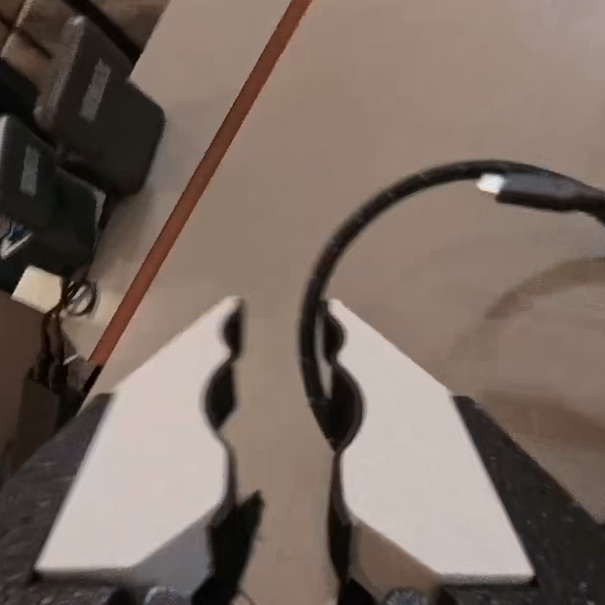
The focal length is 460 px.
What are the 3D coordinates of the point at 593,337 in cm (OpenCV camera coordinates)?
(10.4, 1.4, 16.9)

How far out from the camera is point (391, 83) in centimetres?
26.2

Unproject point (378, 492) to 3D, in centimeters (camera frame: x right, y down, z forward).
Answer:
(1.2, 3.1, 7.2)

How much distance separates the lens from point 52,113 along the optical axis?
0.933 ft

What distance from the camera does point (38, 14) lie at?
293.6 centimetres

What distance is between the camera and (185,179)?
1.100 ft

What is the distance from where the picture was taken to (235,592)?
8.05 inches

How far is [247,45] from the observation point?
0.345 metres

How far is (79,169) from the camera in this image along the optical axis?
336mm

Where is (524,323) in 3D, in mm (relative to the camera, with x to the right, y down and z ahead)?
(86, 10, 183)

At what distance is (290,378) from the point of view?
23.1cm

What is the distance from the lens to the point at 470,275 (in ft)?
0.660
